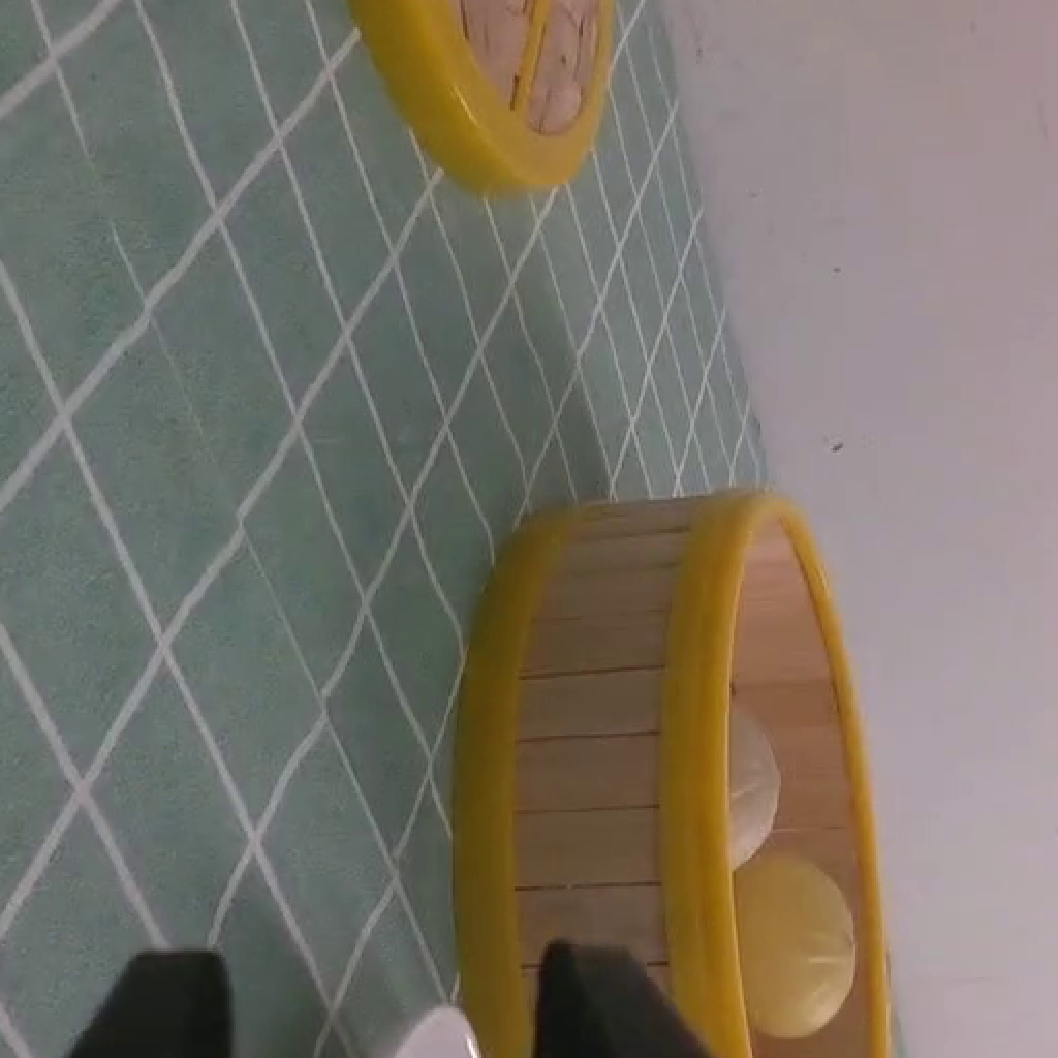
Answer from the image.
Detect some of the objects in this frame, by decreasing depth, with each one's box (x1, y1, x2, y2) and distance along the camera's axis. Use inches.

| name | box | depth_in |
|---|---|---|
| white ball | [727, 694, 781, 868] | 21.2 |
| yellow ball | [732, 851, 858, 1039] | 20.4 |

